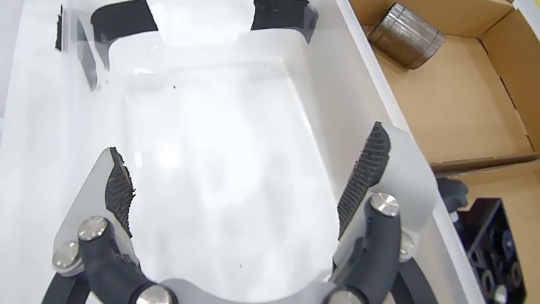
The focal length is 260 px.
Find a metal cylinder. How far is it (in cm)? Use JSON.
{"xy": [407, 34], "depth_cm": 28.1}
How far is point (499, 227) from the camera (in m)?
0.174
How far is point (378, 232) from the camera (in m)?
0.073
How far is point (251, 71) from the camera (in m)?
0.271
